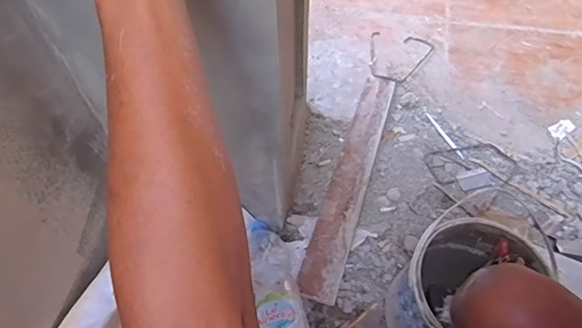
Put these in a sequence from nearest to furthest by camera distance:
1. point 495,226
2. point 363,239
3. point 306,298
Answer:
point 495,226
point 306,298
point 363,239

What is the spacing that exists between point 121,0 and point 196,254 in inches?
5.91

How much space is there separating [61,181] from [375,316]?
0.493 meters

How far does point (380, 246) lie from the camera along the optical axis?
0.798m

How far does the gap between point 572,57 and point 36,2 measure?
1.145m

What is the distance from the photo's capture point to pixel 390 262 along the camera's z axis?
77.9 cm

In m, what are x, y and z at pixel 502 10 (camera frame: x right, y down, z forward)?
(0.562, -0.408, 1.236)

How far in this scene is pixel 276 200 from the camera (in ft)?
2.521

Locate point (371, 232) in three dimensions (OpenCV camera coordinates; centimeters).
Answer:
(14.2, 12.0, 81.6)

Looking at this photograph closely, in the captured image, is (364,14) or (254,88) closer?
(254,88)

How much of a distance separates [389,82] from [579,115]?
419mm

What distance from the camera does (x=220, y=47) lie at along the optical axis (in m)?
0.503

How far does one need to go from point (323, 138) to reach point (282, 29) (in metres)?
0.302

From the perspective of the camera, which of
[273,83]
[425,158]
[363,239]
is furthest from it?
[425,158]

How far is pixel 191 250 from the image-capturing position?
0.789 ft

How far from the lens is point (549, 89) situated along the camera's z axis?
1.070 metres

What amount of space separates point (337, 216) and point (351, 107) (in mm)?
336

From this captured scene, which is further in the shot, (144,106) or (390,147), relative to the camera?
(390,147)

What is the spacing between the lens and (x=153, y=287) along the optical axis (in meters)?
0.234

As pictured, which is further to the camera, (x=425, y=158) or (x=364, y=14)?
(x=364, y=14)

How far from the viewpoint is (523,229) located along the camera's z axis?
0.836 m

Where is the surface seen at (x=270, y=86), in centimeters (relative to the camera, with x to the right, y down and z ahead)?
(-2.4, -9.0, 54.4)

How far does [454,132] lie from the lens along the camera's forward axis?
100.0cm
